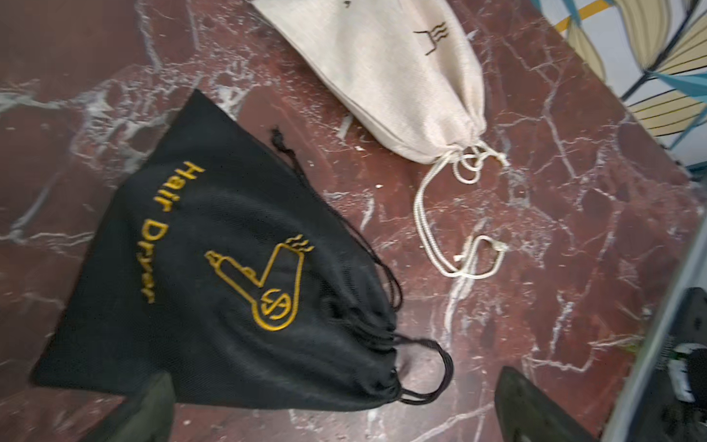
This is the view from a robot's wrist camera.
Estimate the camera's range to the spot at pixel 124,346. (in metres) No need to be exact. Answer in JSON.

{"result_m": 0.20}

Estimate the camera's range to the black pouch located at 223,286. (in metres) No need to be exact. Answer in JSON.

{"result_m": 0.20}

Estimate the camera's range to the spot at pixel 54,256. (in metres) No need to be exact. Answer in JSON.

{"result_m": 0.23}

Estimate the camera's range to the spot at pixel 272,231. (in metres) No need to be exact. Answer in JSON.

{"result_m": 0.21}

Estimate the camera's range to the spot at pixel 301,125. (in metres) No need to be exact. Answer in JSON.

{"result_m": 0.31}

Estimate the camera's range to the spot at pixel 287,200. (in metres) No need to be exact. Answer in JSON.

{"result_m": 0.22}

